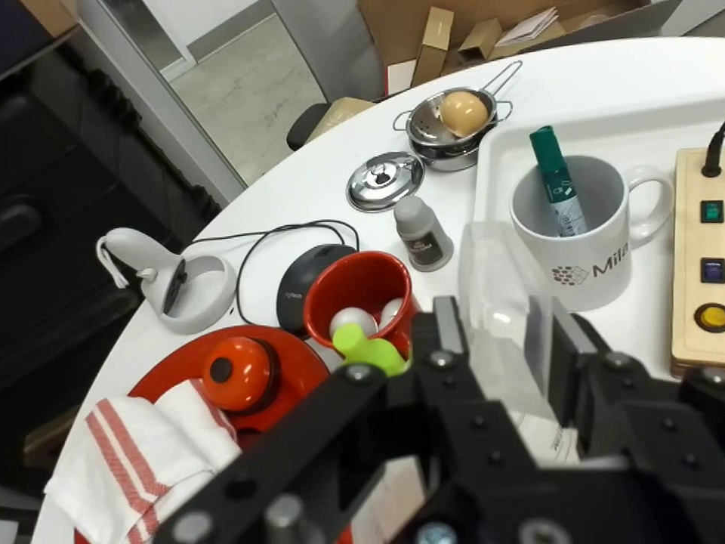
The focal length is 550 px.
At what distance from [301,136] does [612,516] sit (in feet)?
2.915

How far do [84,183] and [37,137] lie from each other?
8.7 centimetres

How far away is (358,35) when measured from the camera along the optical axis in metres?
1.083

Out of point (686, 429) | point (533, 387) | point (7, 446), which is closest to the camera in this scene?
point (686, 429)

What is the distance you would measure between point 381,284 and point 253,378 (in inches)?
5.47

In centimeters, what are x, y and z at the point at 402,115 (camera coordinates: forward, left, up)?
(69.9, -5.1, 19.8)

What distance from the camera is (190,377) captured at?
531 millimetres

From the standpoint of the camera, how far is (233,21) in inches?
110.62

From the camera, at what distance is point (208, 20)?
273.8cm

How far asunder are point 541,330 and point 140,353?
57.4 centimetres

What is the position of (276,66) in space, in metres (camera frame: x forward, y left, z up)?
(2.579, 0.395, 0.949)

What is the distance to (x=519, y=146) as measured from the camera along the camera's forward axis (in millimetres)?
562

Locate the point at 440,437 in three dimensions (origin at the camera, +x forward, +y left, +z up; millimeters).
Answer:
(102, -15, -31)

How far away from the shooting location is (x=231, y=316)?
2.003 feet

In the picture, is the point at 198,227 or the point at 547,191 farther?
the point at 198,227

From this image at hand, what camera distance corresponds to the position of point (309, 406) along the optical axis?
0.110 metres

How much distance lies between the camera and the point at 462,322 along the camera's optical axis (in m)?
0.150

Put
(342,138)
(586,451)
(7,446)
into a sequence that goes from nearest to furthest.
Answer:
(586,451)
(342,138)
(7,446)

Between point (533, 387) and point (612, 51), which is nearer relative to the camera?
point (533, 387)

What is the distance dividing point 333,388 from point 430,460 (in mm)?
27

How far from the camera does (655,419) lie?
96 millimetres

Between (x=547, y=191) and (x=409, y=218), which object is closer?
(x=547, y=191)

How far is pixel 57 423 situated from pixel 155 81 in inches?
27.99
